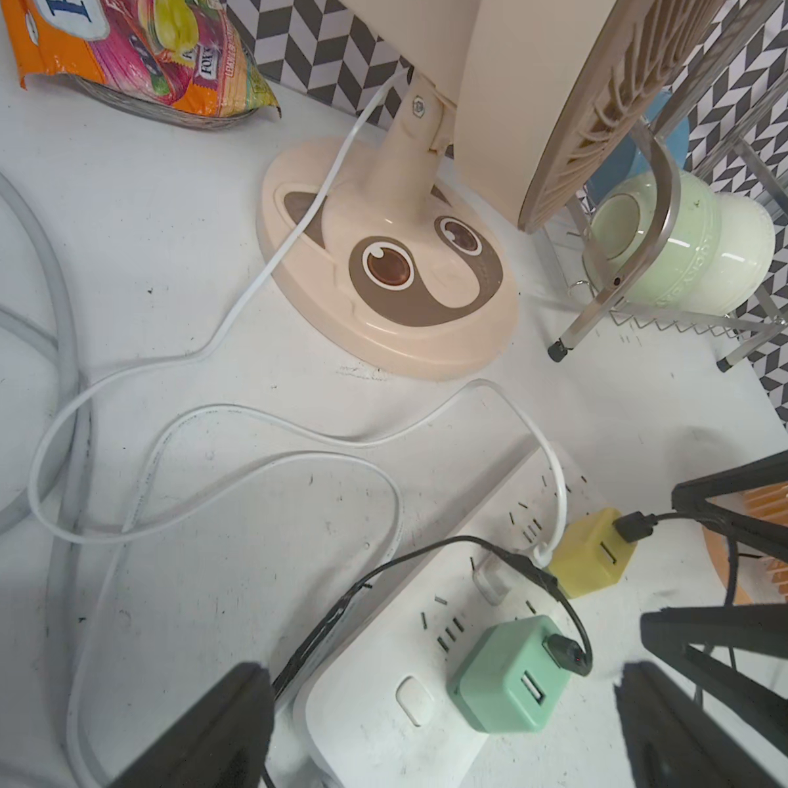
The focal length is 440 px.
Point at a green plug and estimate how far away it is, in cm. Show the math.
Position in the image: (506, 685)
Endpoints: (480, 731), (550, 619)
Span in the image = sqrt((550 - 480)^2 + (731 - 619)^2) = 132 px
Actual span ≈ 5.8 cm
Depth = focal length * actual span / span in the image = 440 * 5.8 / 132 = 19.3 cm
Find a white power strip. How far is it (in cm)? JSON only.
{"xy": [366, 740], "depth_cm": 19.0}
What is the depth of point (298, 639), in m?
0.22
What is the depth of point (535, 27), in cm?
15.2
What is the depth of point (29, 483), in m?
0.20
